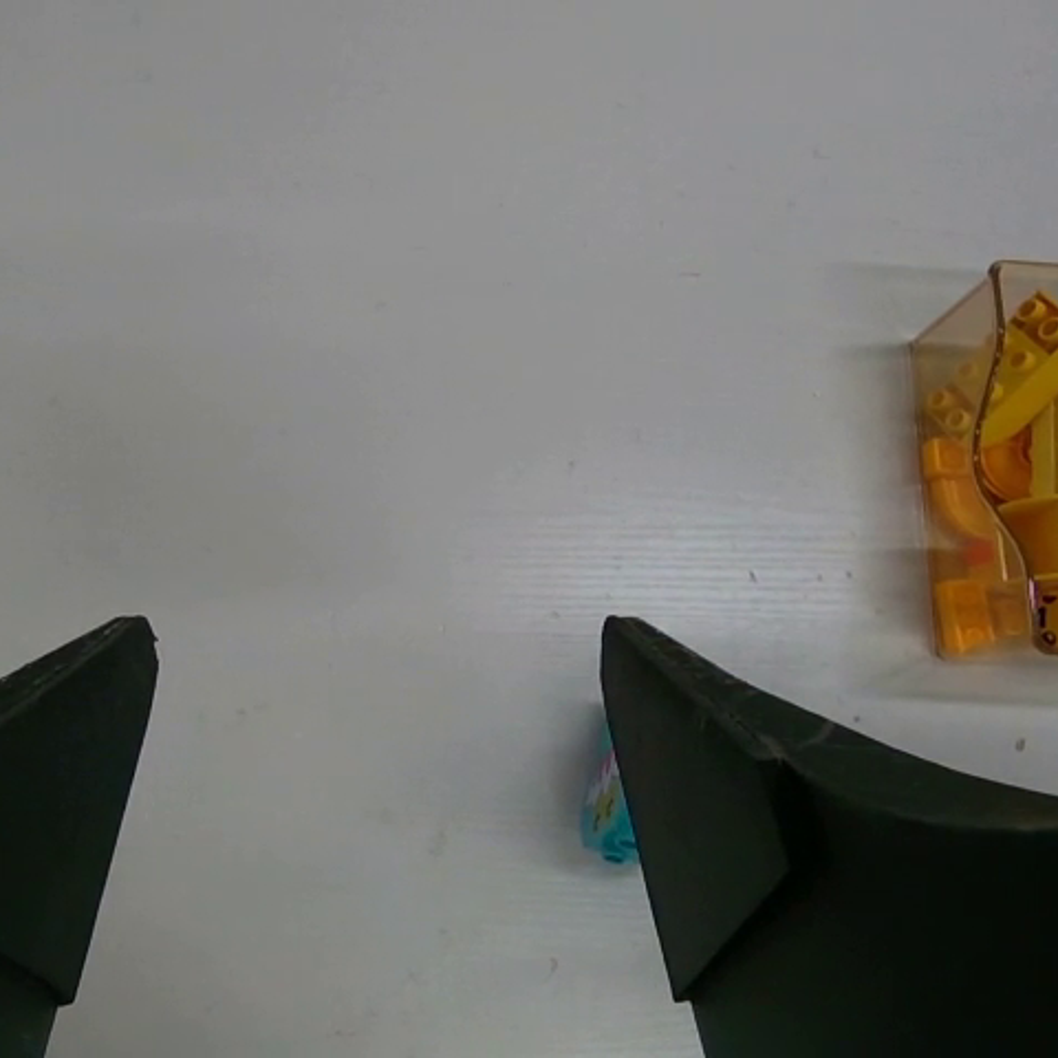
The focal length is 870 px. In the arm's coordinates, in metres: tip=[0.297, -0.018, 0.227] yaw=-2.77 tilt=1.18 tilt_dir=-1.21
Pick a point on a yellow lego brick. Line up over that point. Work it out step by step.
Yellow lego brick: at (1048, 342)
Where the gripper would land: (379, 728)
Offset right in the picture ~ 0.270 m
Offset up in the picture ~ 0.146 m
Picture right, in the arm's axes = (cos(yaw), sin(yaw)) = (cos(-2.77), sin(-2.77)) = (-0.932, -0.363)
Picture up, in the arm's axes = (-sin(yaw), cos(yaw)) = (0.363, -0.932)
Move = offset right * picture right + offset up * picture up = 0.270 * (-0.932, -0.363) + 0.146 * (0.363, -0.932) = (-0.199, -0.234) m
Goal = tip + move = (0.297, -0.018) + (-0.199, -0.234) = (0.098, -0.252) m
Length of the move = sqrt((-0.199)**2 + (-0.234)**2) = 0.307 m
Lined up to begin with (within 0.02 m)? 0.307 >= 0.02, so no
